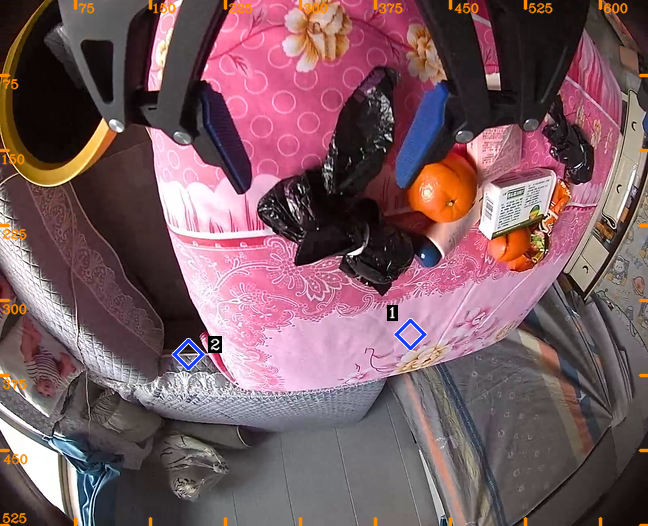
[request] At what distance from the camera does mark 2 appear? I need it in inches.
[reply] 32.8 in.
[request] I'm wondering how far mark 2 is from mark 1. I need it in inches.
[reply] 34.5 in.
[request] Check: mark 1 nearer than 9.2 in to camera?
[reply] No.
